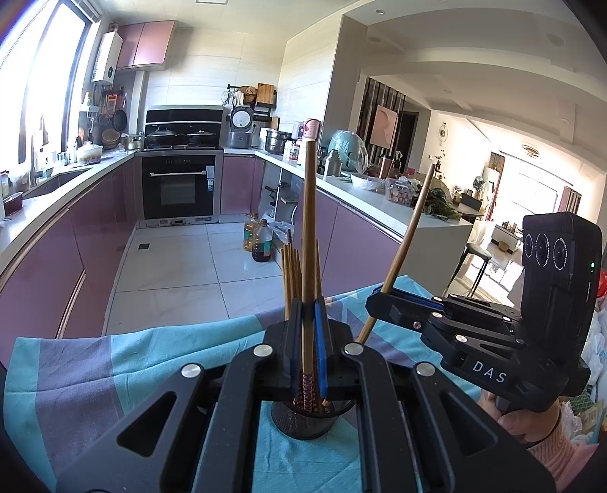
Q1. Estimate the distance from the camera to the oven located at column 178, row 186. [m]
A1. 1.97

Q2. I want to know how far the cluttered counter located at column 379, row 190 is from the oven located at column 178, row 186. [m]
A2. 1.84

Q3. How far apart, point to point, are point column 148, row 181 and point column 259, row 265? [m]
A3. 1.36

